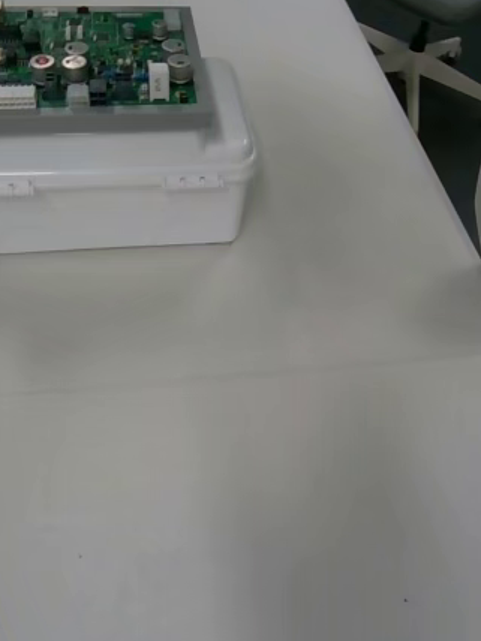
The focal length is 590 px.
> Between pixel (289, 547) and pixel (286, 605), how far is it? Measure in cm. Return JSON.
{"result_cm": 3.5}
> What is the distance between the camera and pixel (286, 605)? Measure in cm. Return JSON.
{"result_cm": 37.2}
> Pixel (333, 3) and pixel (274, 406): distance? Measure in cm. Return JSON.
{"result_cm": 69.7}
